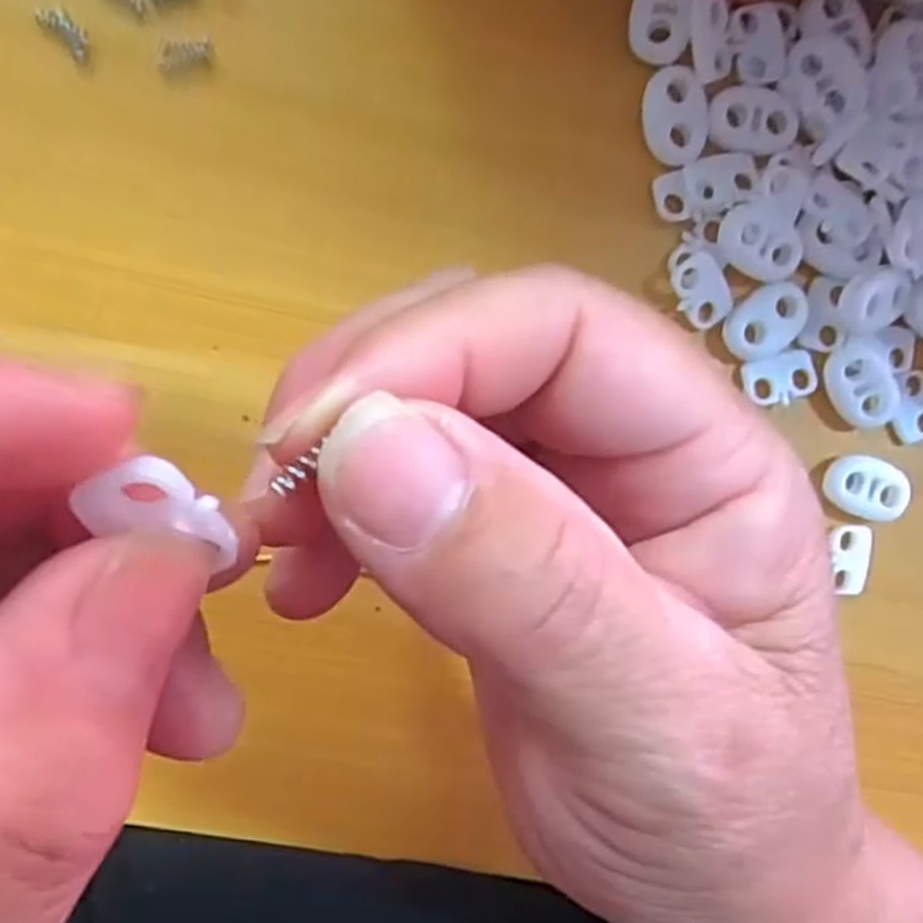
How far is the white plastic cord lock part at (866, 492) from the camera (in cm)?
22.0
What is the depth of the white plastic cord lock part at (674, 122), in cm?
20.5
